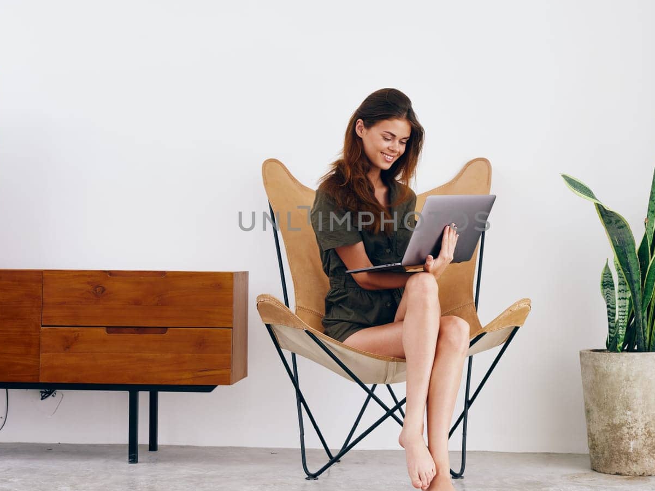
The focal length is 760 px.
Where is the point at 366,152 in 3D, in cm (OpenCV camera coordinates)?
(12, -29, 232)

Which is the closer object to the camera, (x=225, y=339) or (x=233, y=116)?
(x=225, y=339)

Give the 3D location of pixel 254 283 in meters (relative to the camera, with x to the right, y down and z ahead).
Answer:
(-0.27, 0.14, 2.80)

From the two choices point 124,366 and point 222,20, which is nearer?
point 124,366

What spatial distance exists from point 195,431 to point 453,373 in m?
1.21

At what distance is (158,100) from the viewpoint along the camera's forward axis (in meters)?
2.86

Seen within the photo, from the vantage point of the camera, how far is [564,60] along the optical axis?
273 cm

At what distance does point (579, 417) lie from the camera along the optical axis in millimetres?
2681

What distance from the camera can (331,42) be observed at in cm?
280

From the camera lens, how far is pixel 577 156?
272cm

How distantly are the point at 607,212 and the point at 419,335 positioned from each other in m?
0.80

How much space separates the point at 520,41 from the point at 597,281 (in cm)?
92

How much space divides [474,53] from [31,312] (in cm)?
177

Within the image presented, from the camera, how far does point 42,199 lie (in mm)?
2875

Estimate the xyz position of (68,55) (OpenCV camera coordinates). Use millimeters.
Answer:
(-980, -719, 2887)

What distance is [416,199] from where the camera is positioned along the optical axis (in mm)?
2536

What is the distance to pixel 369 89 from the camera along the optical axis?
2793 millimetres

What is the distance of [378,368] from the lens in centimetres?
207

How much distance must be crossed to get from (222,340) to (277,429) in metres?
0.55

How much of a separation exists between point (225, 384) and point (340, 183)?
2.39 feet
